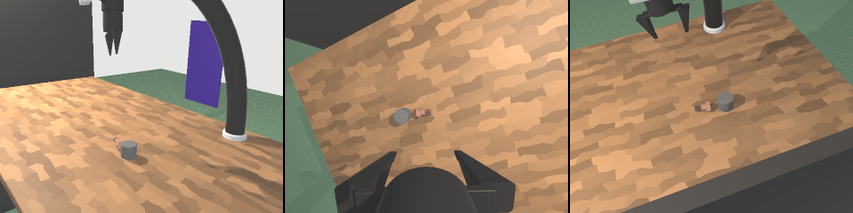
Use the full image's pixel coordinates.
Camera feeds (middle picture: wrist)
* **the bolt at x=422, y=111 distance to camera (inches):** 17.9
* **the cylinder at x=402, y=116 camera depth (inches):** 17.7
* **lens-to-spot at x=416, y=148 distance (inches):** 19.8
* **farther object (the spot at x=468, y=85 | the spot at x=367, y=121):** spot at x=367, y=121
